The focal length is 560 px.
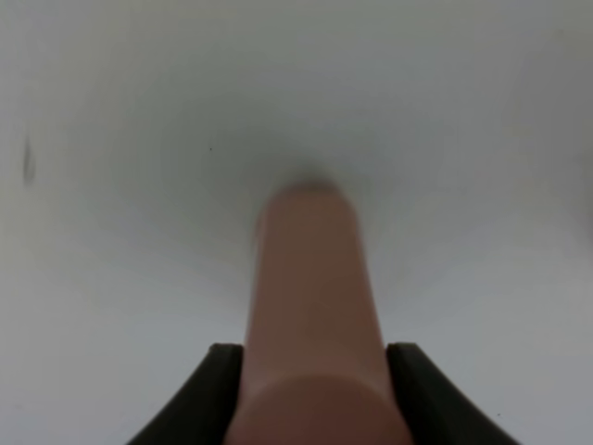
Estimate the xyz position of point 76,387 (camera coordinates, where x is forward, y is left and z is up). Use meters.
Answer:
(0.180, 0.072, -0.051)

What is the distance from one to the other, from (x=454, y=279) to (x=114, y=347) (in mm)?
108

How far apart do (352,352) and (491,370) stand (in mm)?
121

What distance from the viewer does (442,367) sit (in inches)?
7.58

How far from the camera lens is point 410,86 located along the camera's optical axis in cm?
15.1

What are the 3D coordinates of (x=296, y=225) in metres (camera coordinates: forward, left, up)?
(0.137, 0.002, 0.000)

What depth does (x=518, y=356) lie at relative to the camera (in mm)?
194

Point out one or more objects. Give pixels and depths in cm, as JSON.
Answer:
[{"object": "bottle", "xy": [309, 306], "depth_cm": 10.5}]

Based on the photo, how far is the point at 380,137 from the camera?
156mm

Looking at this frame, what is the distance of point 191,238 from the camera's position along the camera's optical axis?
0.535 ft

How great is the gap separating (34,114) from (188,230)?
49 mm

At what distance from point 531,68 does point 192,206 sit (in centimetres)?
10.0

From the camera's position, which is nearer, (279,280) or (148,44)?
(279,280)

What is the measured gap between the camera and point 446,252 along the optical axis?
0.17 meters

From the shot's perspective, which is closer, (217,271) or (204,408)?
(204,408)

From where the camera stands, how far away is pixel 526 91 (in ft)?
0.51

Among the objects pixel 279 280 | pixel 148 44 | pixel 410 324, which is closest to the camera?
pixel 279 280

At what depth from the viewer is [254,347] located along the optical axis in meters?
0.10
